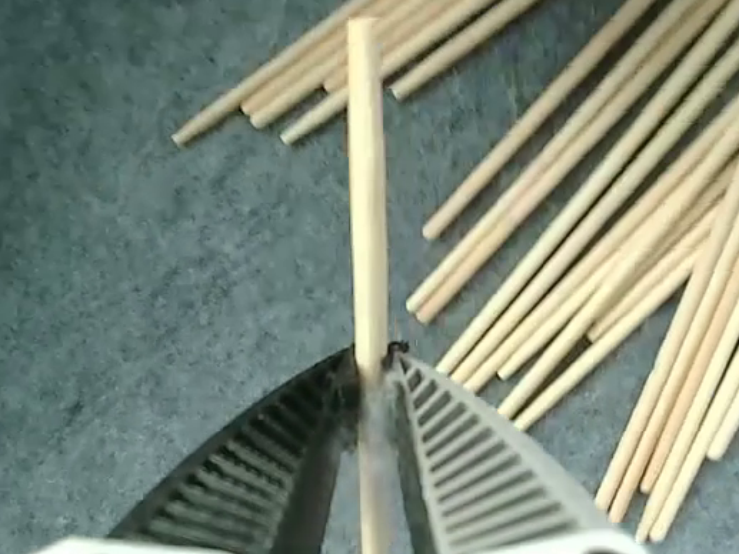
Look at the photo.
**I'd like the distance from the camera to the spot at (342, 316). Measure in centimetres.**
Approximately 26.2 centimetres.

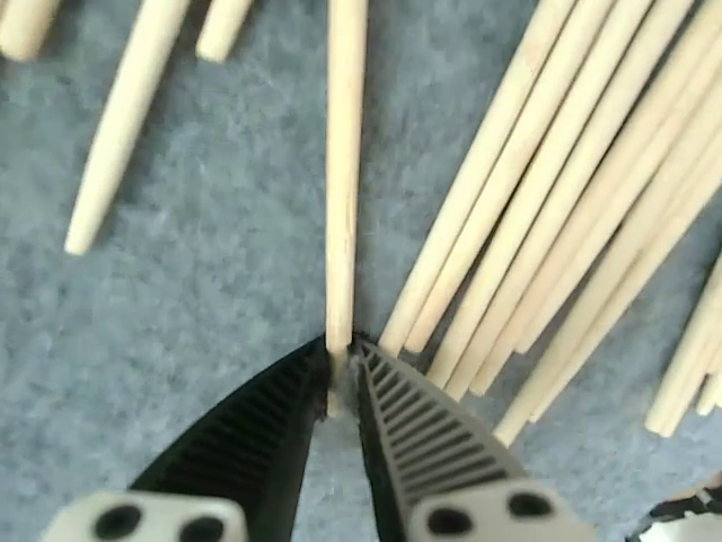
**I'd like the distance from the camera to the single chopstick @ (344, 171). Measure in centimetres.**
Approximately 9.2 centimetres.

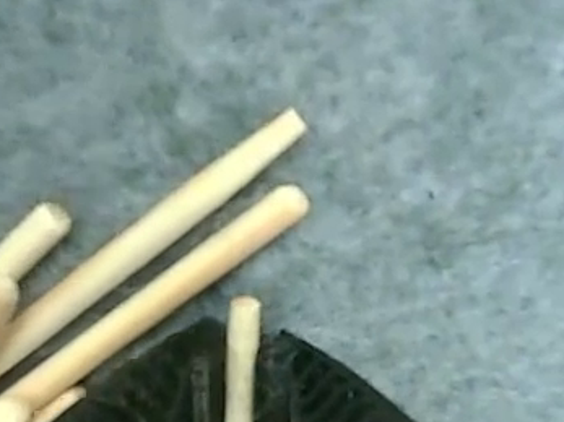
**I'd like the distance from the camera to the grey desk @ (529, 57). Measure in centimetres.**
Approximately 9.7 centimetres.

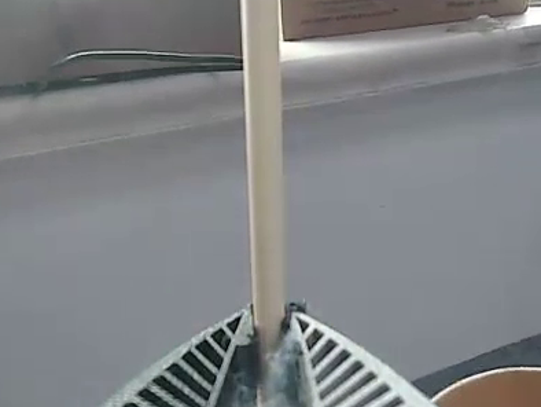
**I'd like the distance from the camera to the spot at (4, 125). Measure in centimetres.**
Approximately 29.4 centimetres.

